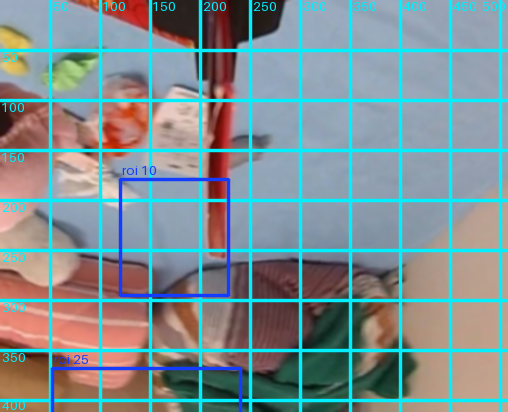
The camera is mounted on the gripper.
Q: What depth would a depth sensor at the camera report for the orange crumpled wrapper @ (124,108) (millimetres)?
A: 455
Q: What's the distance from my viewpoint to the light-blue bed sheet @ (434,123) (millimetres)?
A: 587
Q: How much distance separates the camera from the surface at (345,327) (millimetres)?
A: 818
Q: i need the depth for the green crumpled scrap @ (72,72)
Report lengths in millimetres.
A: 420
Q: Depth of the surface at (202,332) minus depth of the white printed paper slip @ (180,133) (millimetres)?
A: 245
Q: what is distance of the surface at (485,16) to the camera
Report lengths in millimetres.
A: 434
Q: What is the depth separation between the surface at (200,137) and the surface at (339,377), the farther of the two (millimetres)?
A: 246
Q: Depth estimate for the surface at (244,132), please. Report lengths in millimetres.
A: 565
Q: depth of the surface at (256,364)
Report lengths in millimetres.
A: 784
